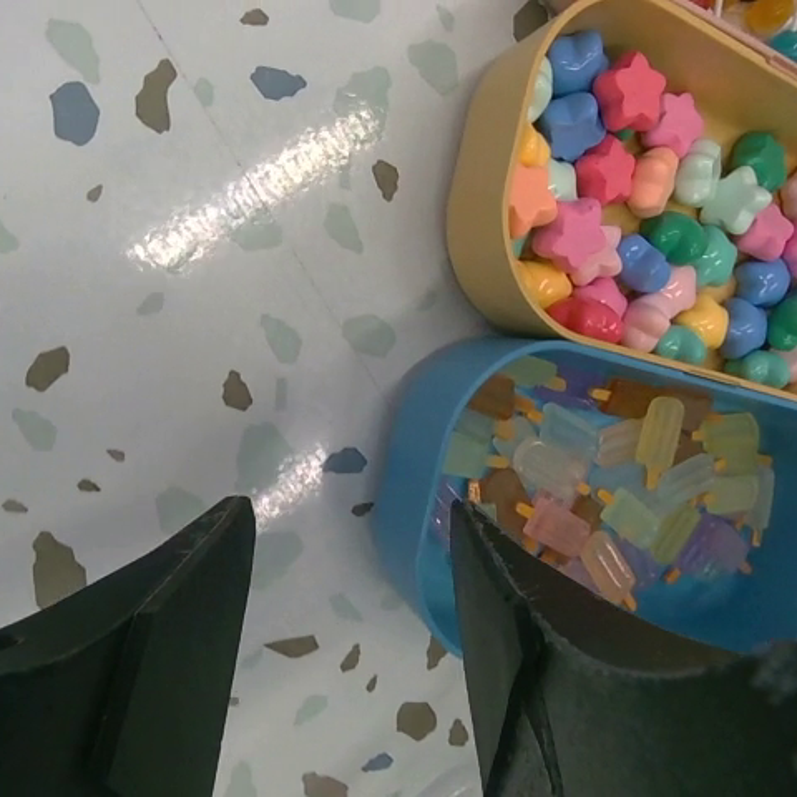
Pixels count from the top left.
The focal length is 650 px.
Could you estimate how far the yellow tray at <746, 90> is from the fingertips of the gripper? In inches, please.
7.8

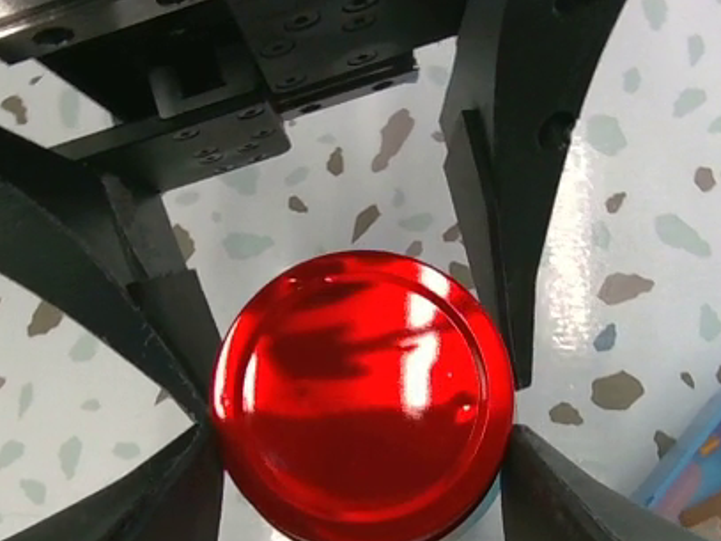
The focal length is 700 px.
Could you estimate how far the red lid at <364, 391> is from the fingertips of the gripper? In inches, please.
0.6

